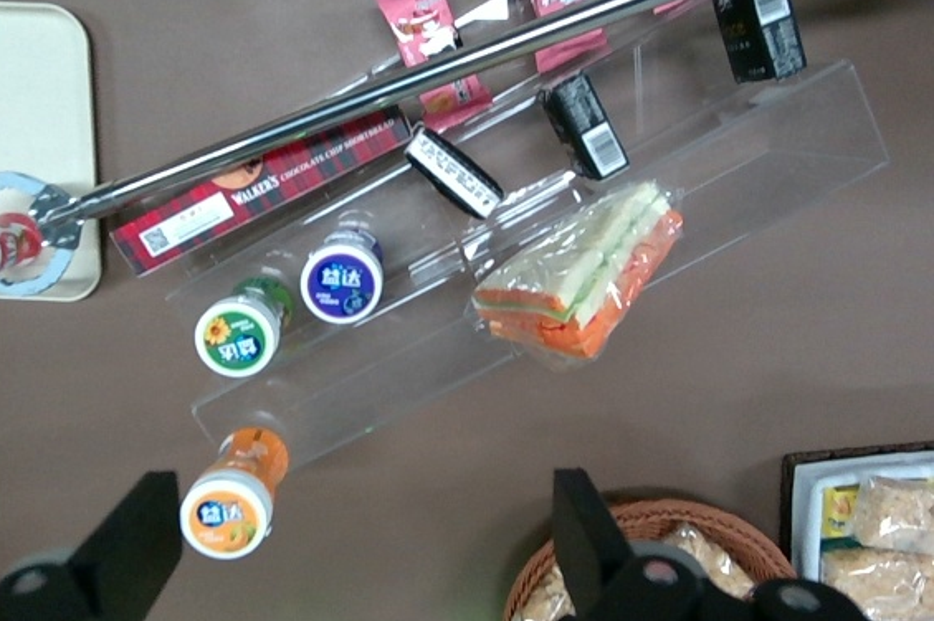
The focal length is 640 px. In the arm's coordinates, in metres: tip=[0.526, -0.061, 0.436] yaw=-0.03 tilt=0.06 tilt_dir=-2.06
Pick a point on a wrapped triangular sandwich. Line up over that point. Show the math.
Wrapped triangular sandwich: at (581, 281)
Going straight down, the gripper lands at: (415, 234)
Error right in the image ≈ 0.097 m
Error up in the image ≈ 0.002 m
Image right, in the arm's axes = (cos(yaw), sin(yaw)) = (cos(-0.03), sin(-0.03)) = (1.000, -0.030)
Image up, in the arm's axes = (-sin(yaw), cos(yaw)) = (0.030, 1.000)
Move = error right · image right + error up · image up = 0.097 · (1.000, -0.030) + 0.002 · (0.030, 1.000) = (0.097, -0.001) m
Goal = tip + move = (0.526, -0.061) + (0.097, -0.001) = (0.623, -0.062) m
Length of the move = √(0.097² + (-0.001)²) = 0.097 m
Lined up before the move (within 0.02 m)? 0.097 ≥ 0.02, so no
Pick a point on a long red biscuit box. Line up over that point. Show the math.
Long red biscuit box: at (263, 192)
Going straight down, the gripper lands at: (415, 234)
Error right in the image ≈ -0.110 m
Error up in the image ≈ 0.046 m
Image right, in the arm's axes = (cos(yaw), sin(yaw)) = (cos(-0.03), sin(-0.03)) = (1.000, -0.030)
Image up, in the arm's axes = (-sin(yaw), cos(yaw)) = (0.030, 1.000)
Move = error right · image right + error up · image up = -0.110 · (1.000, -0.030) + 0.046 · (0.030, 1.000) = (-0.109, 0.049) m
Goal = tip + move = (0.526, -0.061) + (-0.109, 0.049) = (0.417, -0.012) m
Length of the move = √((-0.109)² + 0.049²) = 0.120 m
Lined up before the move (within 0.02 m)? 0.120 ≥ 0.02, so no
